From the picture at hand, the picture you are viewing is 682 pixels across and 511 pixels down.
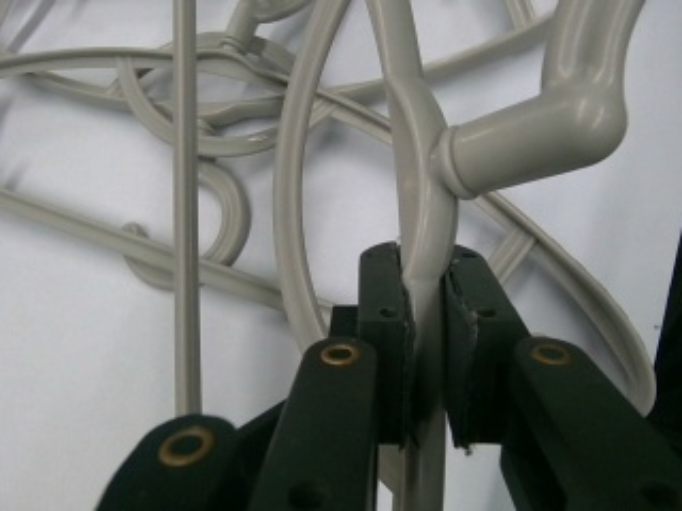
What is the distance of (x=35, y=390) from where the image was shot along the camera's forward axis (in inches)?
8.74

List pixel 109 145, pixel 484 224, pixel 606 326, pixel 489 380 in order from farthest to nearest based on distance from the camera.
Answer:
pixel 109 145 > pixel 484 224 > pixel 606 326 > pixel 489 380

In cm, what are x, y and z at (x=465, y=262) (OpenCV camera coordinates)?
(2.7, 0.2, 9.7)

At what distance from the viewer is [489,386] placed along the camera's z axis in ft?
0.249

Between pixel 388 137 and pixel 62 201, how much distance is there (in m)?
0.175

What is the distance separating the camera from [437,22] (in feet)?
0.747

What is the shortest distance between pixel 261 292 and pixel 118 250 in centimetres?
7.8

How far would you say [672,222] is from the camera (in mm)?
175

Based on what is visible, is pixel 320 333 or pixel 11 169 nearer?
pixel 320 333

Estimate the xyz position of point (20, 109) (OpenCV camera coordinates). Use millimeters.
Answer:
(-185, -85, 278)

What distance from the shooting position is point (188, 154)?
215mm

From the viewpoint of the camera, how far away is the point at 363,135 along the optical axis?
0.720 feet

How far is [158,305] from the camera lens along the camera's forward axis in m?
0.220

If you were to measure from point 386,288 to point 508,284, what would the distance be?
113mm

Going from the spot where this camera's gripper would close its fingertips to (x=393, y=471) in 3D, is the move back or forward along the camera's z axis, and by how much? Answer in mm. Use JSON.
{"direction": "back", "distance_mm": 20}

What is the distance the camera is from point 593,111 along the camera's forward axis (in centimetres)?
6.6

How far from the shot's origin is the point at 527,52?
0.212 metres

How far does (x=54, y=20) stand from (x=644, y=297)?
1.167ft

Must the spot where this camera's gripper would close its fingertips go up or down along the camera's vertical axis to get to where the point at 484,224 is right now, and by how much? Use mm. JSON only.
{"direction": "up", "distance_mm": 21}

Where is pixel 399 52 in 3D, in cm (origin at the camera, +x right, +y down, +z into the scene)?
(1.2, -4.3, 9.7)

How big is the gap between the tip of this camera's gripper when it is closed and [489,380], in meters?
0.040

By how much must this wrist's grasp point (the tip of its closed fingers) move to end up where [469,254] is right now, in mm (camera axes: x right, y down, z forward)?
(13, -8, -8)

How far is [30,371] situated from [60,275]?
4.7cm

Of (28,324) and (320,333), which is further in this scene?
(28,324)

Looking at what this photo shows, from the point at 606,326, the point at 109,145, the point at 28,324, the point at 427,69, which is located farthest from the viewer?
the point at 109,145

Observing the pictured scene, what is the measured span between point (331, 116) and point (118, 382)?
15.3 cm
